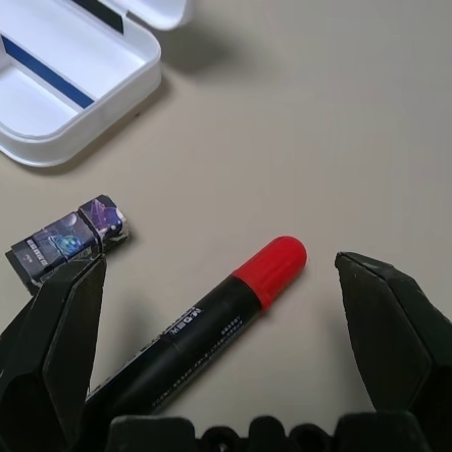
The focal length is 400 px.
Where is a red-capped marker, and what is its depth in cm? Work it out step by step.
Pixel: (216, 306)
Edge pixels: (151, 342), (188, 383)
Size in the image = sqrt((188 - 151)**2 + (383 - 342)**2) = 55 px
Actual size ~ 1.9 cm
Distance = focal length * actual size / size in the image = 400 * 1.9 / 55 = 13.8 cm
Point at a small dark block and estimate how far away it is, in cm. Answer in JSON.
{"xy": [71, 240], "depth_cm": 14.5}
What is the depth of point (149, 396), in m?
0.125
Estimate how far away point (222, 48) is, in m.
0.217
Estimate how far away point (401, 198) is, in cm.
18.4
